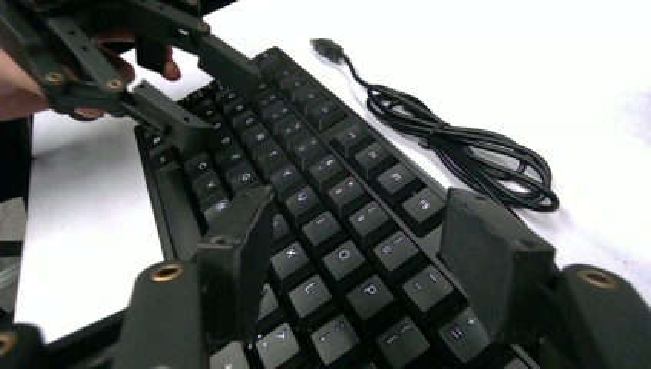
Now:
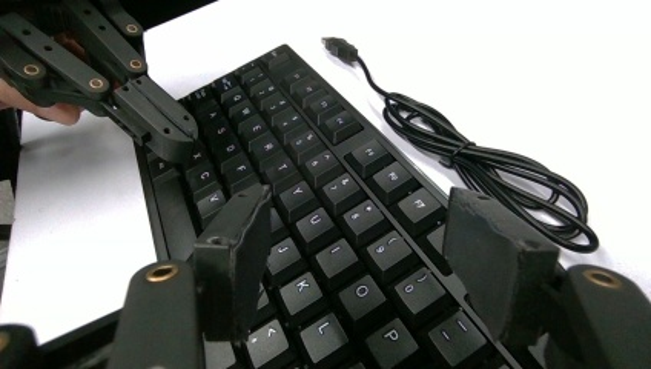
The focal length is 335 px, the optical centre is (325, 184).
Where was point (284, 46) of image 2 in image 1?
[275, 48]
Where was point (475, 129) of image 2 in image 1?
[451, 113]
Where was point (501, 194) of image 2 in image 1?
[475, 169]
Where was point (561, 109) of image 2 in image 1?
[531, 91]
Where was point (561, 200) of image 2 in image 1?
[528, 169]
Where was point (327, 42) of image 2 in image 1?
[315, 43]
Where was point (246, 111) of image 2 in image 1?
[239, 107]
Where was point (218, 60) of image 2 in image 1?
hidden
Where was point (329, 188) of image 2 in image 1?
[315, 168]
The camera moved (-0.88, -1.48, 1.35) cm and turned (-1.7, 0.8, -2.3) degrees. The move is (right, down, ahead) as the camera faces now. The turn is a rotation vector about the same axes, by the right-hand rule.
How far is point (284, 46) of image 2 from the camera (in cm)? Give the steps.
Match in image 1: (275, 48)
Lens distortion: small
Without the rotation = (275, 48) rotated by (1.7, -0.8, 2.3) degrees = (275, 34)
Parallax in y = 34 − 46 = -12 px
Pixels from centre = 34 − 184 = -150 px
Depth = (focal length × move down − pixels from centre × move ahead) ÷ parallax = (335 × (-1.48) − (-150) × 1.35) ÷ (-12) = (-495.8 − (-202.5)) ÷ (-12) = -293.3 ÷ (-12) = 24.4 cm
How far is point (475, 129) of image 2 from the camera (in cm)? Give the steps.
Match in image 1: (451, 113)
Lens distortion: small
Without the rotation = (451, 113) rotated by (1.7, -0.8, 2.3) degrees = (449, 108)
Parallax in x = 449 − 475 = -26 px
Pixels from centre = 449 − 325 = 124 px
Depth = (focal length × move right − pixels from centre × move ahead) ÷ parallax = (335 × (-0.88) − 124 × 1.35) ÷ (-26) = (-294.8 − 167.4) ÷ (-26) = -462.2 ÷ (-26) = 17.8 cm
